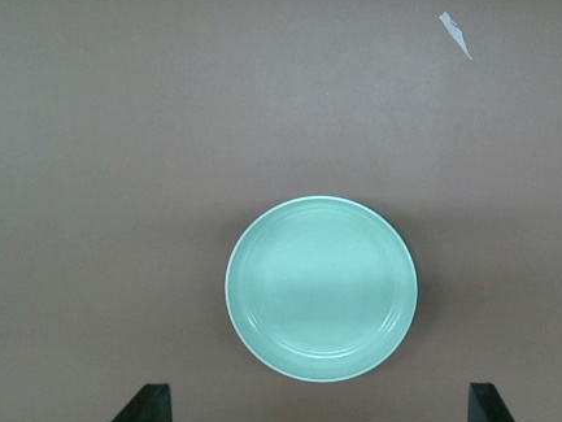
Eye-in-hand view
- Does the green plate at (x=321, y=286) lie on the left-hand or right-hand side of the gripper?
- Left for the green plate.
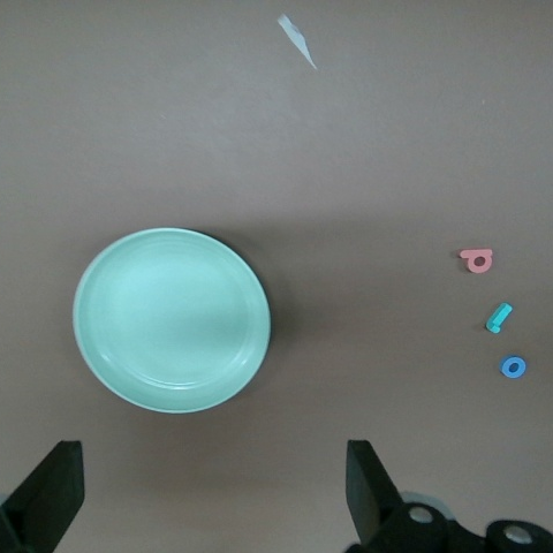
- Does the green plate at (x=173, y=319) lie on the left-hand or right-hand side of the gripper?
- Left for the green plate.
